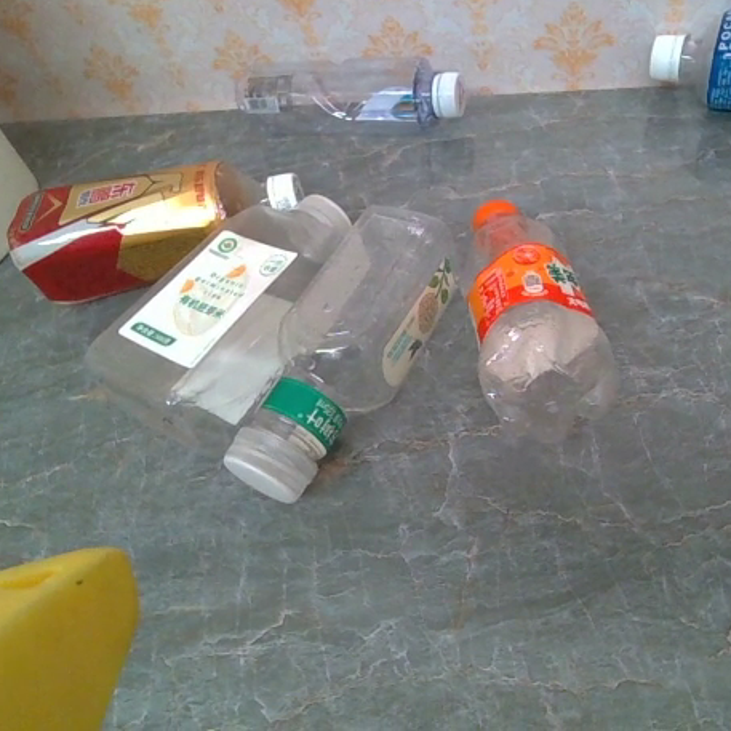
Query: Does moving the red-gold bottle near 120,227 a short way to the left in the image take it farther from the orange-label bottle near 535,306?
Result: yes
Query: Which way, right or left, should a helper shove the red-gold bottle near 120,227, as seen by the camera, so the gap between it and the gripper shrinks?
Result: right
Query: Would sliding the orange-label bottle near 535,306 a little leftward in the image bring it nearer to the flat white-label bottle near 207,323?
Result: yes
